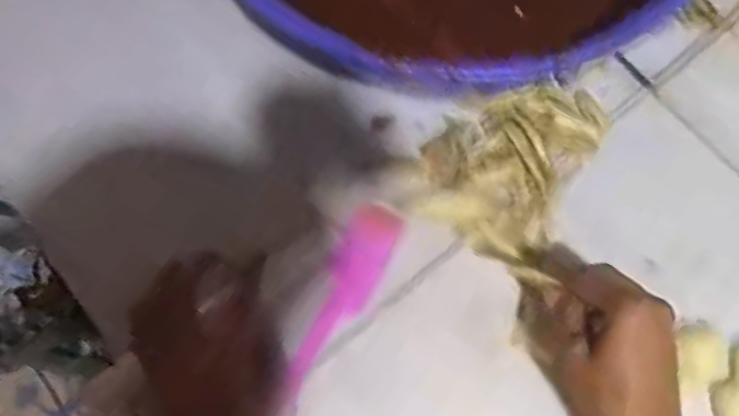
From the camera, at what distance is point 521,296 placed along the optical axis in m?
0.497

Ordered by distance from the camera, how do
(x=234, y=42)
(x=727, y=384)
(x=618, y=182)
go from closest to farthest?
(x=727, y=384) < (x=618, y=182) < (x=234, y=42)

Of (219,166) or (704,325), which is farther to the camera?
(219,166)

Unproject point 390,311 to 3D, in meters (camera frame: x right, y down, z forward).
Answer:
(0.018, 0.084, 0.506)

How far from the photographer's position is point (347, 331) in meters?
0.501

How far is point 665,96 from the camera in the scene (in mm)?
550

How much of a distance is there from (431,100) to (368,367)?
0.235m

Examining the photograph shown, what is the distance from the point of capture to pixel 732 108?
55.2 cm

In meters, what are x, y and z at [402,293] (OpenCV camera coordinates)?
(0.028, 0.070, 0.509)

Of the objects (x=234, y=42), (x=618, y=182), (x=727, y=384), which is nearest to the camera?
(x=727, y=384)

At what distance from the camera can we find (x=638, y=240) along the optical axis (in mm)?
514

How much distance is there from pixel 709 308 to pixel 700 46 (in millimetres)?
252

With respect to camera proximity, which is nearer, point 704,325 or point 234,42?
point 704,325

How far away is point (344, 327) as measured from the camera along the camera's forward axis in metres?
0.502

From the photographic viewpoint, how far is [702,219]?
0.501 metres

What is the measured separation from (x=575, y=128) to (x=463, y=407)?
253mm

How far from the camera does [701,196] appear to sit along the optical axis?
1.657 feet

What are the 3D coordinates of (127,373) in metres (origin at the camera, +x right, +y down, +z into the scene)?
(-0.178, 0.123, 0.485)

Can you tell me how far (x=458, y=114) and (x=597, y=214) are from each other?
15.0cm

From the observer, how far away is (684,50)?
0.560 m

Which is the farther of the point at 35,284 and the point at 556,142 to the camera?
the point at 35,284

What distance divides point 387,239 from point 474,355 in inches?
4.69

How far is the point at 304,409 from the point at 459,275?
15.8 centimetres
